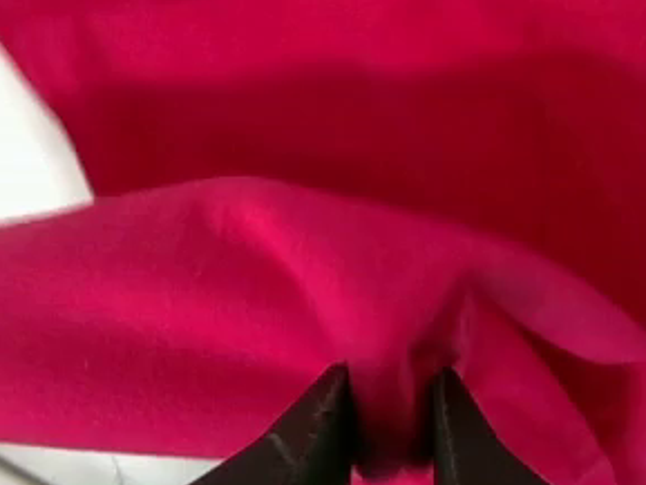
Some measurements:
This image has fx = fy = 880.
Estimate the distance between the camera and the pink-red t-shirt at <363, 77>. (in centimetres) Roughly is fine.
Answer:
about 23 cm
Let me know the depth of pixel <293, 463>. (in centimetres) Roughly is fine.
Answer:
about 10 cm
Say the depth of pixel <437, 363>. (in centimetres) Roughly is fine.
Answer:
about 15 cm
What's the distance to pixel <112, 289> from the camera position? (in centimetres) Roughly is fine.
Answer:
about 18 cm
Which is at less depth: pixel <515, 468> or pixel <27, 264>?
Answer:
pixel <515, 468>
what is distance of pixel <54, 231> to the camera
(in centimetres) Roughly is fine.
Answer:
about 19 cm
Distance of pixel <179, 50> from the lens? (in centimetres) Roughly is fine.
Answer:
about 26 cm
